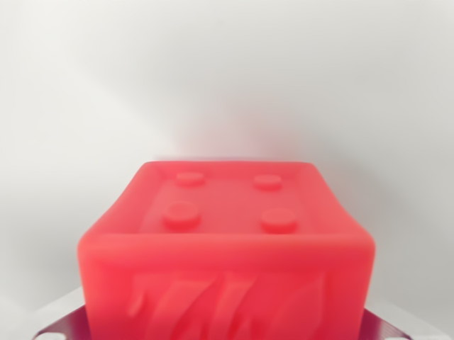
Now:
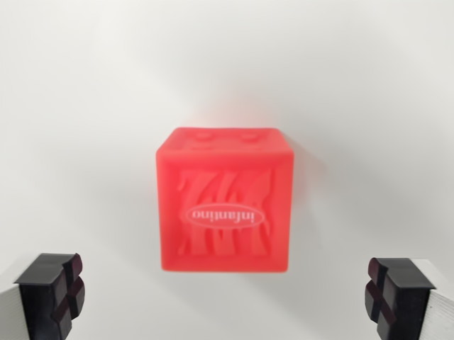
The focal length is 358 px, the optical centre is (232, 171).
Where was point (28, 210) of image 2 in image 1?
out of view
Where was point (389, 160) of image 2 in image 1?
out of view
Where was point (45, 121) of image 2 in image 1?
out of view
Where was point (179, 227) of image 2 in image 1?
out of view
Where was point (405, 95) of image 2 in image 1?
out of view
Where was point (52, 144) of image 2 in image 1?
out of view
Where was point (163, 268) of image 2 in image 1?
out of view
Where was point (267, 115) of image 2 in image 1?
[296, 143]
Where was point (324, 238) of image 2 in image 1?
hidden
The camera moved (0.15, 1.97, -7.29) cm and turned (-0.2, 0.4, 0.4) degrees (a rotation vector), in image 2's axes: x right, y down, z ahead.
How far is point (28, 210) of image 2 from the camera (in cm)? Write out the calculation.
Same point in image 1: out of view, so can't triangulate
Depth: about 20.4 cm
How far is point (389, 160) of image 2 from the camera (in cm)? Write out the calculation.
Same point in image 1: out of view, so can't triangulate
Depth: about 19.6 cm
